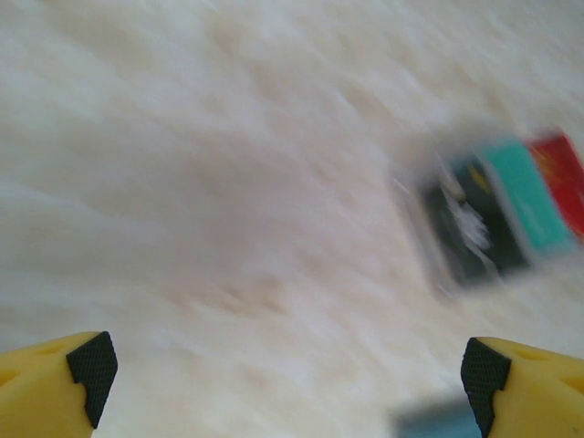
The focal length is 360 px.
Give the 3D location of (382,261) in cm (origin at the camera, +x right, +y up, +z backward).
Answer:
(7.5, -3.0, -27.8)

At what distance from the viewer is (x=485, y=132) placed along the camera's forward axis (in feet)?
1.17

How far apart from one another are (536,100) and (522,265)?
0.830 feet

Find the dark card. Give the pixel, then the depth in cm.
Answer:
[470, 233], 27.3 cm

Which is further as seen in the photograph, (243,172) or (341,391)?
(243,172)

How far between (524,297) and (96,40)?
1.324 feet

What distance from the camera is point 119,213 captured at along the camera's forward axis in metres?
0.23

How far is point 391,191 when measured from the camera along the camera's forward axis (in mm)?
300

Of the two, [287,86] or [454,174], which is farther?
[287,86]

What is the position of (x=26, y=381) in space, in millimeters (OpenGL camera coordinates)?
(-48, -29, -65)

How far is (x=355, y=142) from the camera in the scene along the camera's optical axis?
0.30 metres

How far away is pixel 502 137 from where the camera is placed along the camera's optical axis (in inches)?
14.26

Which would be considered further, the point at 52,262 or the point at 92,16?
the point at 92,16

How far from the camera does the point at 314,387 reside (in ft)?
0.77

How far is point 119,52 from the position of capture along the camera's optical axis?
0.27m

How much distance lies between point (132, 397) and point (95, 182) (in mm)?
135

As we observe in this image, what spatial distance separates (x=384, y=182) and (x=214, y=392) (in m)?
0.20

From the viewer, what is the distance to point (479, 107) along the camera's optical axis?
36.5 centimetres
